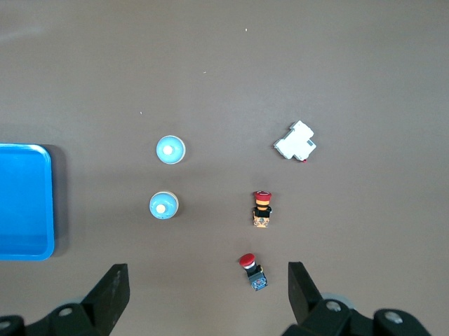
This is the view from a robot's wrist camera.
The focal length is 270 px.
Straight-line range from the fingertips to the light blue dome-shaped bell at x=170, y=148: 43.0 cm.
